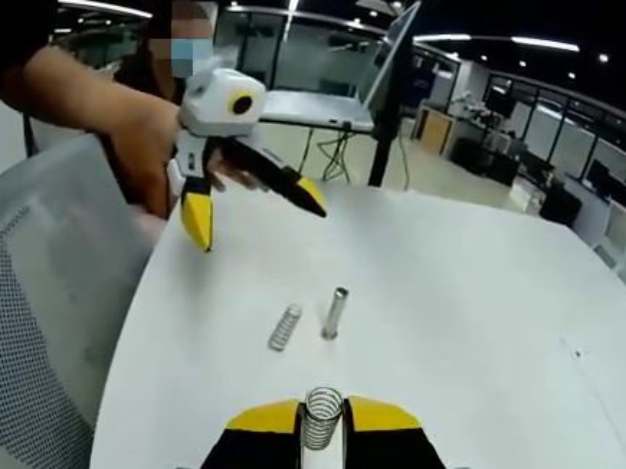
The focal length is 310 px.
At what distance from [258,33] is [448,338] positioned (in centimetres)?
596.2

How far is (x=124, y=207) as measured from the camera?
32.2 cm

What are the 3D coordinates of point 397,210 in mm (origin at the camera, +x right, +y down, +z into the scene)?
(170, -50, 595)

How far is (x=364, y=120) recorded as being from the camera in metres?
0.508

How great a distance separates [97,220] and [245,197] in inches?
11.39

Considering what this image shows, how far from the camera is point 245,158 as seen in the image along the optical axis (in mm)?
319

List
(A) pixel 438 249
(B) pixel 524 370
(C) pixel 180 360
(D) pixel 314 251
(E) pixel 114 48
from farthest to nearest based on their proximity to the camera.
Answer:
(E) pixel 114 48 > (A) pixel 438 249 > (D) pixel 314 251 > (B) pixel 524 370 > (C) pixel 180 360

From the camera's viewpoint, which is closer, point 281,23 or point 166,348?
point 166,348

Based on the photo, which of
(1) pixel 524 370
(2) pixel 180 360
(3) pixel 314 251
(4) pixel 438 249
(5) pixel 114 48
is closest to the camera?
(2) pixel 180 360

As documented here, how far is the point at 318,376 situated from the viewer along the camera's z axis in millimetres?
248

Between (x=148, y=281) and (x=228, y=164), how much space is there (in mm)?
163

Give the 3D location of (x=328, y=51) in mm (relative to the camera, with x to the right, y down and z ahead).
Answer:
(284, -3366, 4837)

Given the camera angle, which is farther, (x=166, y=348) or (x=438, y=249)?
(x=438, y=249)

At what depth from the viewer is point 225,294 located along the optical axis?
1.043 ft

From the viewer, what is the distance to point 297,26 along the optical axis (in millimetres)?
4635

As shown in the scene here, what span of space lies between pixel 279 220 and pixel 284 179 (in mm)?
160

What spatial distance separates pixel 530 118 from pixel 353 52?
361.0cm

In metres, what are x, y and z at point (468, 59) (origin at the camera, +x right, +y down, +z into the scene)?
(3.145, -3.699, 4.932)

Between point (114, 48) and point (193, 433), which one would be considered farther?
point (114, 48)

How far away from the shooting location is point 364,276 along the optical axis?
0.388 metres

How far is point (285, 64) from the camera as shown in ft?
16.230

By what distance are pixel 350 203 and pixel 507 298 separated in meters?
0.333

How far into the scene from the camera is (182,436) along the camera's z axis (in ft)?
0.570
